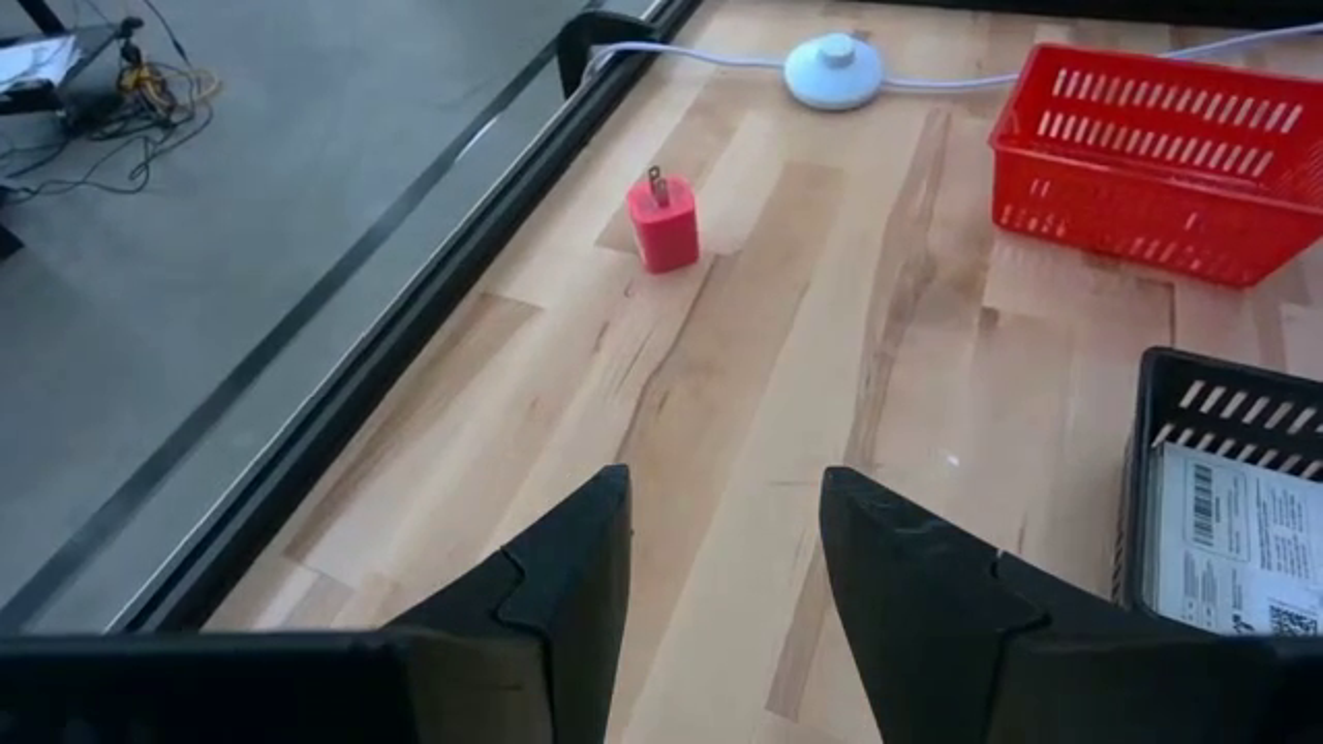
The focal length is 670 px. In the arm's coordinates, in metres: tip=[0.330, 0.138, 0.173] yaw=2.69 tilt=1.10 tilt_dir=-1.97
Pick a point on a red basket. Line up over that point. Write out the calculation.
Red basket: at (1160, 151)
Spot straight below the gripper: below the image
Offset right in the image ≈ 0.266 m
Offset up in the image ≈ 0.299 m
Image right, in the arm's axes = (cos(yaw), sin(yaw)) = (cos(2.69), sin(2.69)) = (-0.900, 0.436)
Image up, in the arm's axes = (-sin(yaw), cos(yaw)) = (-0.436, -0.900)
Move = offset right · image right + offset up · image up = 0.266 · (-0.900, 0.436) + 0.299 · (-0.436, -0.900) = (-0.370, -0.153) m
New position = tip + move = (0.330, 0.138) + (-0.370, -0.153) = (-0.040, -0.015) m
Length of the move = √((-0.370)² + (-0.153)²) = 0.400 m
Lined up before the move (within 0.02 m)? 0.400 ≥ 0.02, so no
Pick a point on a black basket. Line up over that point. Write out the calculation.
Black basket: at (1220, 406)
Spot straight below the gripper: below the image
Offset right in the image ≈ 0.189 m
Offset up in the image ≈ 0.104 m
Image right, in the arm's axes = (cos(yaw), sin(yaw)) = (cos(2.69), sin(2.69)) = (-0.900, 0.436)
Image up, in the arm's axes = (-sin(yaw), cos(yaw)) = (-0.436, -0.900)
Move = offset right · image right + offset up · image up = 0.189 · (-0.900, 0.436) + 0.104 · (-0.436, -0.900) = (-0.215, -0.011) m
New position = tip + move = (0.330, 0.138) + (-0.215, -0.011) = (0.115, 0.127) m
Length of the move = √((-0.215)² + (-0.011)²) = 0.215 m
Lined up before the move (within 0.02 m)? 0.215 ≥ 0.02, so no
